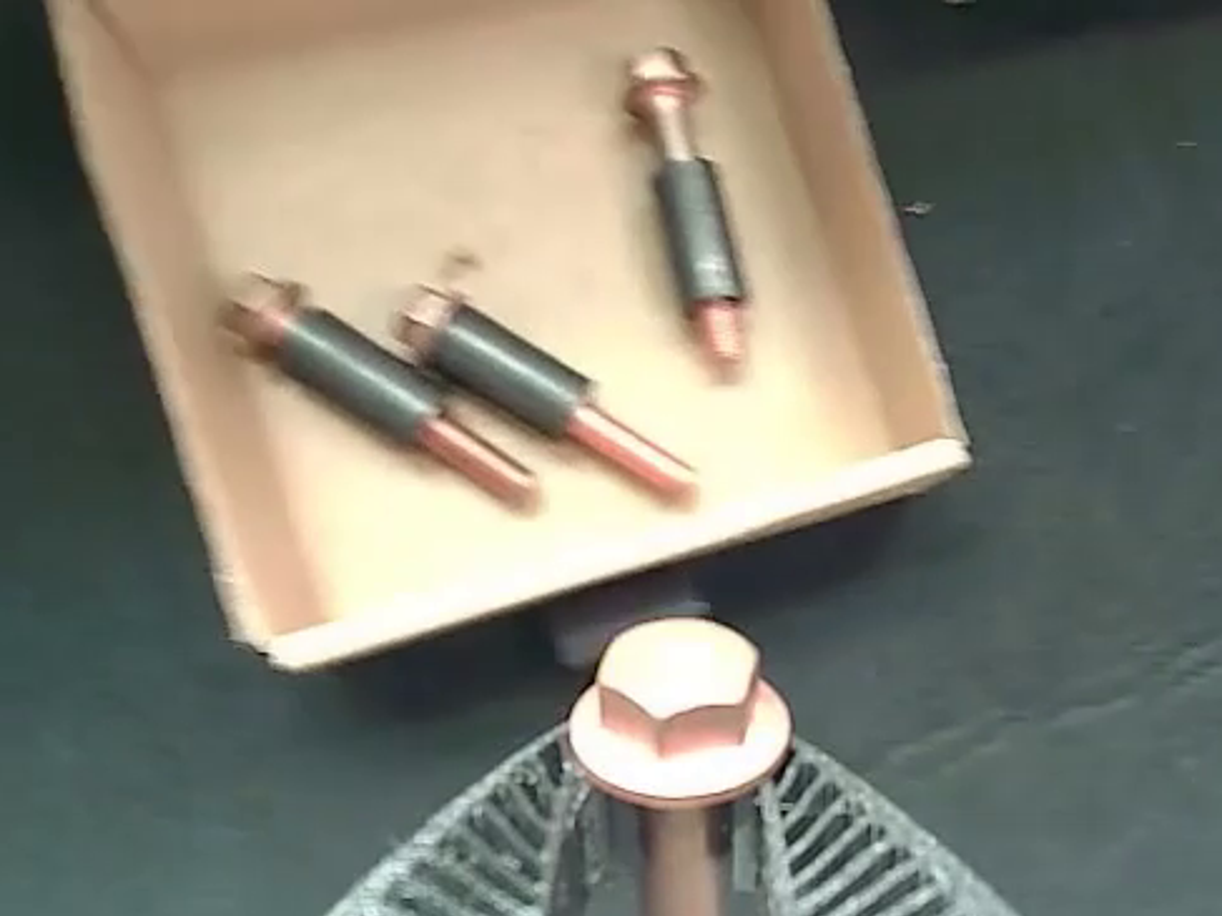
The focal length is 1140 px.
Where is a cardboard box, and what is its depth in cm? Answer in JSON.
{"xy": [329, 144], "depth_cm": 26.8}
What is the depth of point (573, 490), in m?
0.269
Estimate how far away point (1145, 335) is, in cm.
30.0
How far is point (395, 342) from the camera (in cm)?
26.6
